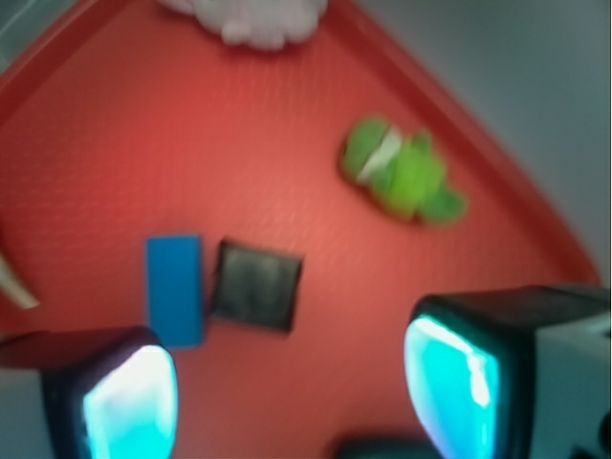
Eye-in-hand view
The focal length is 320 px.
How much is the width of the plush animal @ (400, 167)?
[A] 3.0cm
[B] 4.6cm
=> B
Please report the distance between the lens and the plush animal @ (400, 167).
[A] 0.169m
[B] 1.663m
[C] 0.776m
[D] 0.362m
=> A
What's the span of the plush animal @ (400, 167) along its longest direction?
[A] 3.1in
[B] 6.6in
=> A
